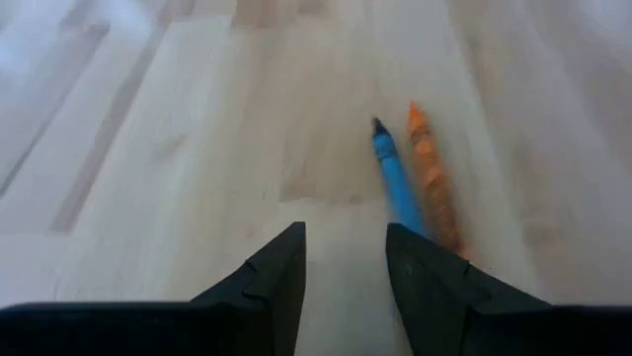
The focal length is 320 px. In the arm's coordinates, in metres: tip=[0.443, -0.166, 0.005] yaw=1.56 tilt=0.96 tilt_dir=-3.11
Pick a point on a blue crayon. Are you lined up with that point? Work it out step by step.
Blue crayon: at (405, 206)
Going straight down, the gripper lands at: (348, 246)
Error right in the image ≈ 0.022 m
Error up in the image ≈ 0.012 m
Image right, in the arm's axes = (cos(yaw), sin(yaw)) = (cos(1.56), sin(1.56)) = (0.011, 1.000)
Image up, in the arm's axes = (-sin(yaw), cos(yaw)) = (-1.000, 0.011)
Move = error right × image right + error up × image up = 0.022 × (0.011, 1.000) + 0.012 × (-1.000, 0.011) = (-0.012, 0.022) m
Goal = tip + move = (0.443, -0.166) + (-0.012, 0.022) = (0.431, -0.144) m
Length of the move = √((-0.012)² + 0.022²) = 0.025 m
Lined up (within 0.02 m)? 0.025 ≥ 0.02, so no
